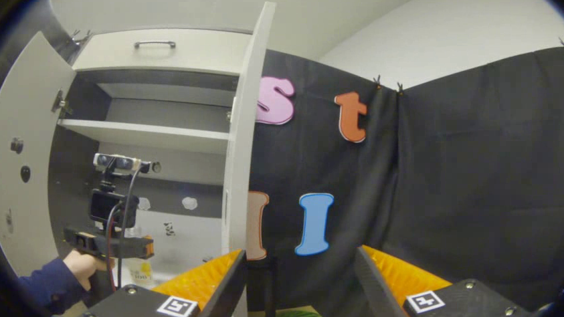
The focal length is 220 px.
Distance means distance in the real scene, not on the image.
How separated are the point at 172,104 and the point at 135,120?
5.58 inches

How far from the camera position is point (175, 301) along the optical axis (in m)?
0.07

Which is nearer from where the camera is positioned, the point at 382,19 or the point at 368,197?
the point at 368,197

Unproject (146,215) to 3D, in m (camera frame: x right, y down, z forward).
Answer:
(-0.423, 0.194, 0.549)

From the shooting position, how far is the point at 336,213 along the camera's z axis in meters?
0.85

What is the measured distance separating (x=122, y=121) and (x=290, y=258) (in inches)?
33.39

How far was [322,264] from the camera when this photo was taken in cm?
80.1

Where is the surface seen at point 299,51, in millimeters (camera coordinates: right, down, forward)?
(178, -1404, 2181)

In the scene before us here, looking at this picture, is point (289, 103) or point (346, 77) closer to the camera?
point (289, 103)

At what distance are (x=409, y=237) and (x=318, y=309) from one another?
570mm

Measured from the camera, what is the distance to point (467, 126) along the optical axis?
0.63m

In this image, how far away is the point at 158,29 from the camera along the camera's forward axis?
403 mm

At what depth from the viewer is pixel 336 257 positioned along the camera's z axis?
32.08 inches

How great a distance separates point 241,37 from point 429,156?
89.2 cm

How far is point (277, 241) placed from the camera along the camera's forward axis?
2.542 feet

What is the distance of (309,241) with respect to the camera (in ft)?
2.64

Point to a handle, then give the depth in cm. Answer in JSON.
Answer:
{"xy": [154, 43], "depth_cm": 39.4}

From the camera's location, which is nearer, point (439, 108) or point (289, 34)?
point (439, 108)
